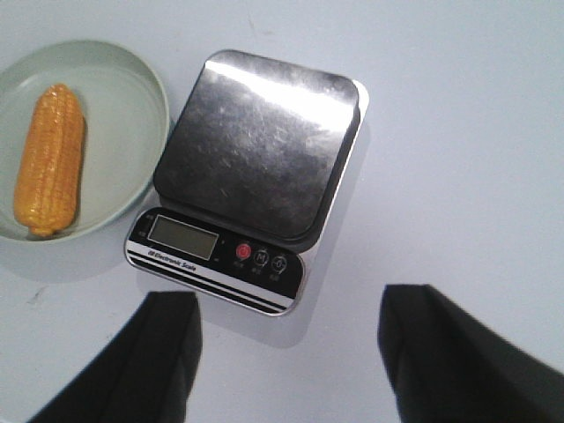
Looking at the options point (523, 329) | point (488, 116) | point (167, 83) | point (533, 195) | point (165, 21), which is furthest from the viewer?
point (165, 21)

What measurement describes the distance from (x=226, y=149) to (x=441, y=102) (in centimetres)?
19.3

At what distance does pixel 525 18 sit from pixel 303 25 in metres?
0.204

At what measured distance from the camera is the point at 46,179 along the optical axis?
0.355 metres

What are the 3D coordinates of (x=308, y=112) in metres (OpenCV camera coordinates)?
(0.024, -0.071, 0.349)

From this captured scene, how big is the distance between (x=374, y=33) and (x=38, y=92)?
33.0cm

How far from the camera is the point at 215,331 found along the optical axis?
33.6 centimetres

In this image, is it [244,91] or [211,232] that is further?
[244,91]

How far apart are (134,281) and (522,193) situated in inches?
12.58

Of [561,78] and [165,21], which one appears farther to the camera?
[165,21]

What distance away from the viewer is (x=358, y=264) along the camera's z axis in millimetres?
340

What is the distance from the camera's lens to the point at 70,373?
33.9 cm

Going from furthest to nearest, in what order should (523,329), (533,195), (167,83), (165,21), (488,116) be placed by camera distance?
(165,21) > (167,83) > (488,116) > (533,195) > (523,329)

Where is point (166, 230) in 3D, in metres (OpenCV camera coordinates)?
(-0.089, 0.023, 0.344)

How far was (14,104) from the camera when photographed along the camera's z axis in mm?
423

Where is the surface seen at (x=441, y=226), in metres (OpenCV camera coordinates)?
(0.127, 0.020, 0.344)

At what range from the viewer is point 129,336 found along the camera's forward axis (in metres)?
0.099

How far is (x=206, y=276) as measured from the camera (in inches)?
12.89

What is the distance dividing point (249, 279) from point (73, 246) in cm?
16.6

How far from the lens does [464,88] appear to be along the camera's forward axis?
1.261 ft

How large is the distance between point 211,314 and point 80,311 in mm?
109

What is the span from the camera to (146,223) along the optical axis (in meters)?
0.348

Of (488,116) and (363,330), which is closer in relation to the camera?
(363,330)
